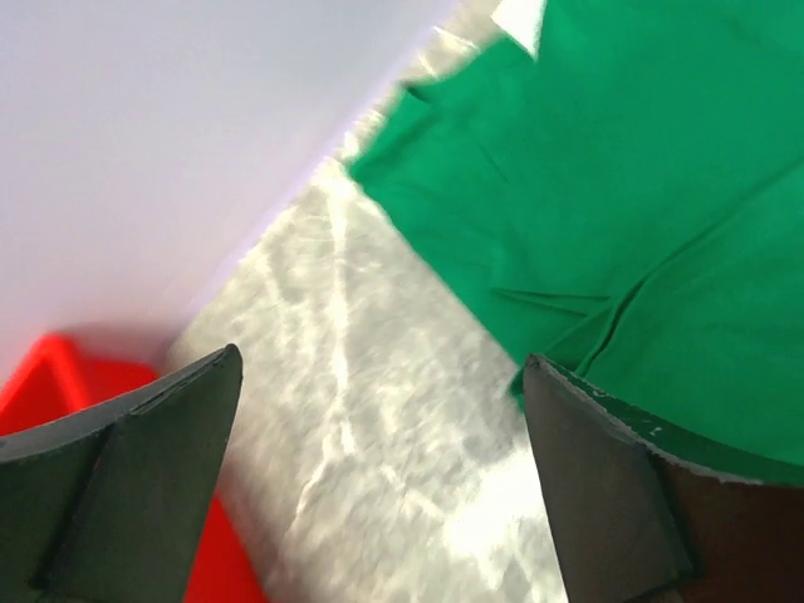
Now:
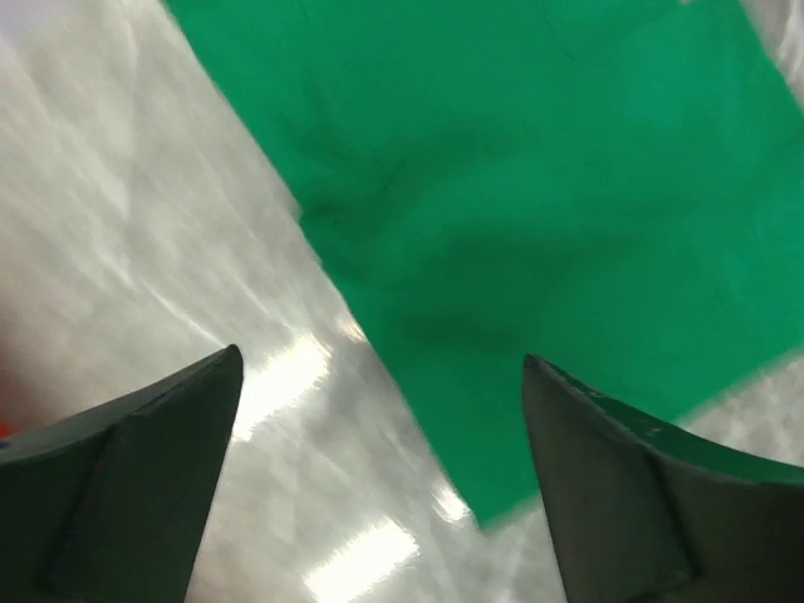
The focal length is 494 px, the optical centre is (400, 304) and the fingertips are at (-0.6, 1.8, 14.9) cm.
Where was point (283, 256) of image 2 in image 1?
[497, 414]
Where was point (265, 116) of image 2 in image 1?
[457, 263]
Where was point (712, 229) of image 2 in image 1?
out of view
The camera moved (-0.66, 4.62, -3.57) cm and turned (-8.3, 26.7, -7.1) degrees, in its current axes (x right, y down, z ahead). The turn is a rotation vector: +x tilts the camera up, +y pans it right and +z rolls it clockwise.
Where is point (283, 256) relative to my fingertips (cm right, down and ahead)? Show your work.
Match in image 1: (497, 414)
Lens distortion: small
With the camera's turn undone = (497, 414) rotated by (8.3, -26.7, 7.1) degrees = (253, 338)
Shift in y = 338 - 256 = 82 px
Pixels from centre = 338 - 304 = 34 px
Depth = (focal length · move down - pixels from centre · move ahead) / shift = (494 · 4.62 - 34 · (-3.57)) / 82 = (2282.28 - (-121.38)) / 82 = 2403.66 / 82 = 29.3 cm
Right of the camera = (x - centre x) · depth / focal length = (283 - 400) · 29.3 / 494 = -6.9 cm
Down from the camera = (y - centre y) · depth / focal length = (256 - 304) · 29.3 / 494 = -2.8 cm
Offset = (right, down, depth) - fingertips = (-6.9, -2.8, 29.3) - (-0.6, 1.8, 14.9) = (-6.3, -4.6, 14.4) cm
Would the fingertips close on that exact spot? no
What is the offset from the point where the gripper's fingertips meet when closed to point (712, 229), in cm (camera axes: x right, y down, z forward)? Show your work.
Match in image 1: out of view, so can't triangulate
Estimated depth ≈ 28.7 cm
Right of the camera ≈ 18.4 cm
Down from the camera ≈ -4.4 cm
Offset = (right, down, depth) - fingertips = (18.4, -4.4, 28.7) - (-0.6, 1.8, 14.9) = (19.0, -6.2, 13.8) cm
Would the fingertips close on that exact spot? no
